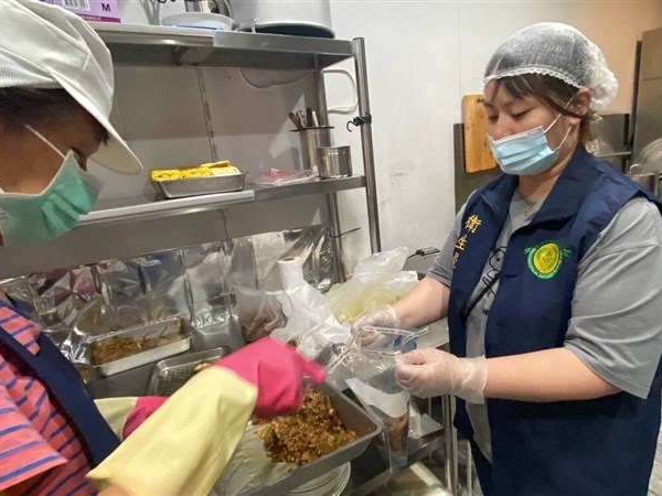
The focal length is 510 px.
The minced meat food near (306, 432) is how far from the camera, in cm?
Somewhere near 88.2 cm.
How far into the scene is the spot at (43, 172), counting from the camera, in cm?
The camera is 54.3 cm from the spot at (43, 172).
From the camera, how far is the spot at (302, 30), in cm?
About 107.6 cm from the camera.
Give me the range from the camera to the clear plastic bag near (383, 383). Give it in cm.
89.9 cm, roughly.
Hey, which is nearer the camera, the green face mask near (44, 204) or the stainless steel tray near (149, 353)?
The green face mask, I think.
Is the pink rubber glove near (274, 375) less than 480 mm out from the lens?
no
